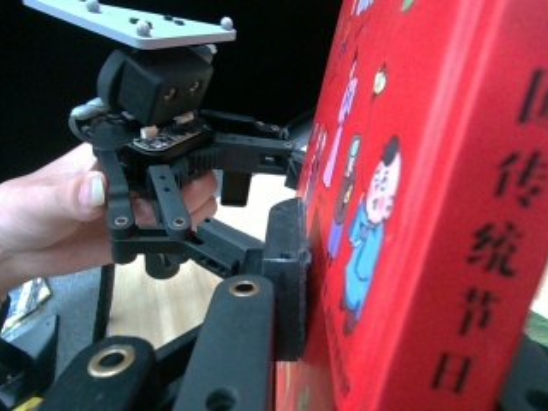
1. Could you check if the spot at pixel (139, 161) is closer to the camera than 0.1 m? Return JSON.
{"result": false}
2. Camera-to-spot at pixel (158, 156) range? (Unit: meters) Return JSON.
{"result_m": 0.195}
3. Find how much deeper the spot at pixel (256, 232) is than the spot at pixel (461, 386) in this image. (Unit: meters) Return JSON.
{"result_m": 0.332}
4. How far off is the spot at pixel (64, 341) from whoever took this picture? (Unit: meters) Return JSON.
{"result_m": 1.232}
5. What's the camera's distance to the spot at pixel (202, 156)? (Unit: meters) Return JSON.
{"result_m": 0.218}
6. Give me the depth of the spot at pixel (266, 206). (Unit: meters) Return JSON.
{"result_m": 0.396}
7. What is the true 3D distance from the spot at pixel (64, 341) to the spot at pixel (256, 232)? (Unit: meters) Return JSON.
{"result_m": 1.155}
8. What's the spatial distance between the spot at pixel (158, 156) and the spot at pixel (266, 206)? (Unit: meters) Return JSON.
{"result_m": 0.209}
